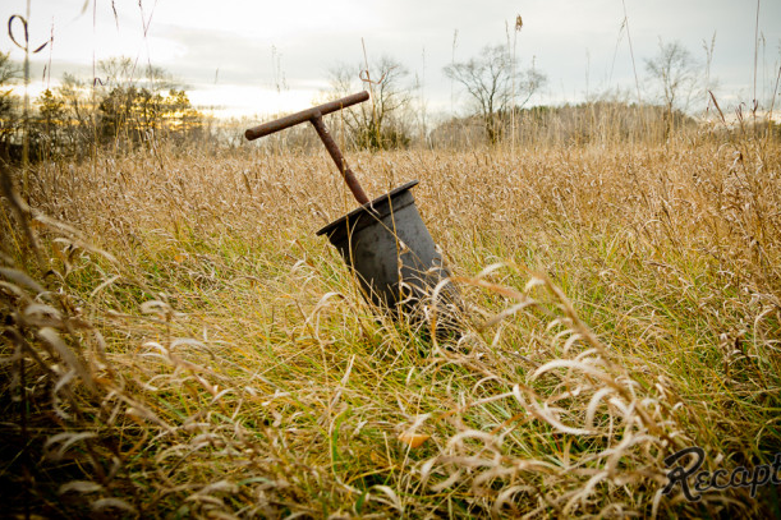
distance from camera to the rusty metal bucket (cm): 116.0
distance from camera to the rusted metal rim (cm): 109.0
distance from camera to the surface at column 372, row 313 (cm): 122.3
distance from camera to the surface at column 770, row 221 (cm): 129.3
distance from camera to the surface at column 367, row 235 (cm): 115.2
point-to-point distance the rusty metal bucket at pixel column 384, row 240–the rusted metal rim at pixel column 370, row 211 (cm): 10.6
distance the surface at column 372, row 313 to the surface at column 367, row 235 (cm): 22.8
